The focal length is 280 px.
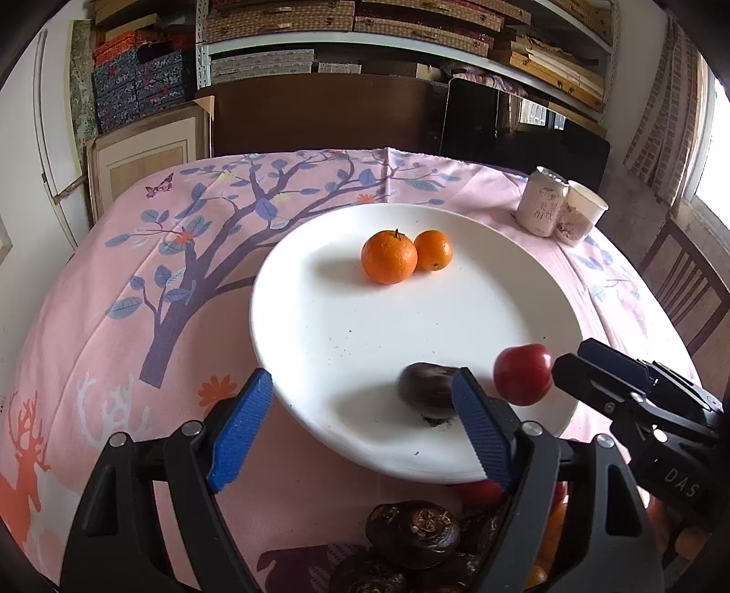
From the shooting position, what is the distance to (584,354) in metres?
0.14

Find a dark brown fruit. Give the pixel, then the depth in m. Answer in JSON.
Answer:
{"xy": [427, 388], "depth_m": 0.136}

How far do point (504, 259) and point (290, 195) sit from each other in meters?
0.27

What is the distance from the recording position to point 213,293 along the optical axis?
0.22 metres

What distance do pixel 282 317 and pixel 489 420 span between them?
145mm

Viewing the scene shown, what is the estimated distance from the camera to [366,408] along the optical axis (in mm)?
158

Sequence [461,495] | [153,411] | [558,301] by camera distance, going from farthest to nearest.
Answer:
1. [558,301]
2. [153,411]
3. [461,495]

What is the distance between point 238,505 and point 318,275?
0.588 ft

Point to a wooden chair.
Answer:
(685, 283)

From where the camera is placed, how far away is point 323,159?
1.379ft

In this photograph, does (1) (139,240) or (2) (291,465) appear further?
(1) (139,240)

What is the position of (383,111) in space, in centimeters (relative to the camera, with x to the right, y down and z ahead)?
(8.0, -70.3, 87.5)

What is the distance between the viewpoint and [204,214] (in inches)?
11.86

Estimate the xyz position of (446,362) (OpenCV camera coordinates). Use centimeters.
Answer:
(6.0, 4.4, 18.7)

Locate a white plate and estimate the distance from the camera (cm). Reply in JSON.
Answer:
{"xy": [320, 329], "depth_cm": 19.6}

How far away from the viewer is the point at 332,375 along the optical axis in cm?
17.2

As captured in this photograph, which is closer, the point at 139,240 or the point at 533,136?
the point at 139,240

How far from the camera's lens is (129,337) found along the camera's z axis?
6.86 inches

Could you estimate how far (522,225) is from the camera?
0.35 m

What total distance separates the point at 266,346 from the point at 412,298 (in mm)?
125
